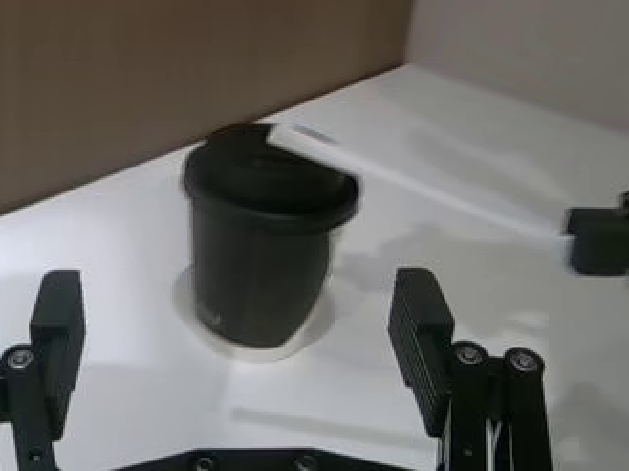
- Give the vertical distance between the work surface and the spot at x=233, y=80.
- Its height is 0.035 metres.
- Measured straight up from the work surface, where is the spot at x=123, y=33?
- It's 0.095 metres up.
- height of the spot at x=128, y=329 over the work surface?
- Its height is 0.000 metres.
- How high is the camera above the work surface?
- It's 0.251 metres up.
